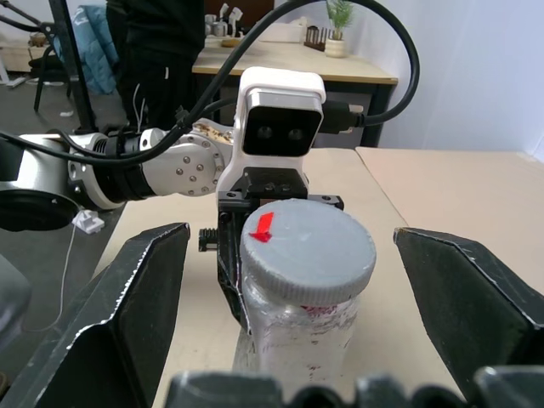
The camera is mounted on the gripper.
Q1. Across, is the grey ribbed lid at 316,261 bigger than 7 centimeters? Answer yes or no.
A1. No.

